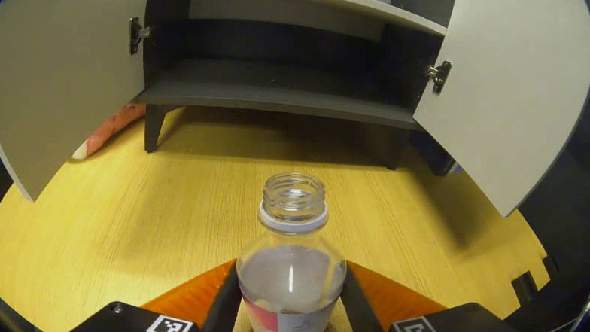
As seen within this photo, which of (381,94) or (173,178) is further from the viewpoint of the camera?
(381,94)

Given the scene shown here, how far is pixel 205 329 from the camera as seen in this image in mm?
69

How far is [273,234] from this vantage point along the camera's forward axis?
102 mm

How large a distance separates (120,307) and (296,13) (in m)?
0.608

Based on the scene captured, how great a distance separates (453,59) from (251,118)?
40.4 cm

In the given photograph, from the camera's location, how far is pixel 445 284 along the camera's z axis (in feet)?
0.789

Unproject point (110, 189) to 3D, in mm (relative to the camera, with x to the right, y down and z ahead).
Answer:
(-276, 40, 281)

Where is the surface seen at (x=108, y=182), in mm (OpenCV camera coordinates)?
(-287, 29, 289)

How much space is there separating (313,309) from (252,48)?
566 mm

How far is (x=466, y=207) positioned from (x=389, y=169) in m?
0.184

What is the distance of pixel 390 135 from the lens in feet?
1.358

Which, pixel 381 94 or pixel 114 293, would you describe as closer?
pixel 114 293

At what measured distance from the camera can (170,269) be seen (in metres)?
0.216

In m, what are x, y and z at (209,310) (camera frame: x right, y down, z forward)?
(-0.038, 0.073, 0.084)

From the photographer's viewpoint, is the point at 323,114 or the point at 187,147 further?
the point at 187,147

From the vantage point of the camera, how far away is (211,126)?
1.481ft

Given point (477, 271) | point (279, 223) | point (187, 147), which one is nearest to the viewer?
point (279, 223)

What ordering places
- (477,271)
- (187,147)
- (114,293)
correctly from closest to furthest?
1. (114,293)
2. (477,271)
3. (187,147)

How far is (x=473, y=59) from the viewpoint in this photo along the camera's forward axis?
0.730ft

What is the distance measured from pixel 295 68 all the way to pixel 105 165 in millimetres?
428

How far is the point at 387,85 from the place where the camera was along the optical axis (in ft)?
1.526

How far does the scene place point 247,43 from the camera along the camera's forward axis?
0.484 metres

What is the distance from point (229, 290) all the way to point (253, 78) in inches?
14.21
